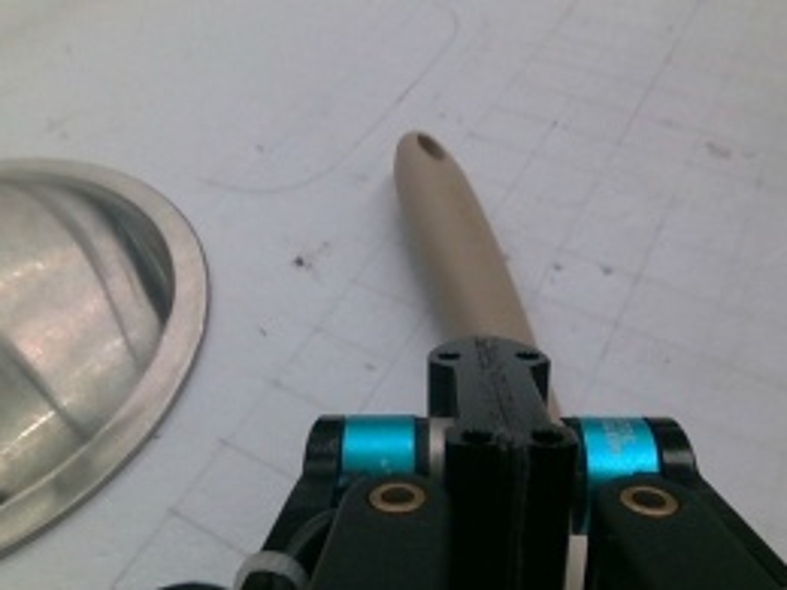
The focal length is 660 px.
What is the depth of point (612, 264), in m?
0.193
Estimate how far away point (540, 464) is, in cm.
7.0
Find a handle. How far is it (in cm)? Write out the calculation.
Pixel: (464, 258)
Edges: (415, 261), (492, 232)
Size in the image = √((492 − 415)² + (261 − 232)²) = 82 px
Real size ≈ 2.3 cm
Depth = focal length × real size / size in the image = 660 × 2.3 / 82 = 18.5 cm
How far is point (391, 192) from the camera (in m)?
0.213
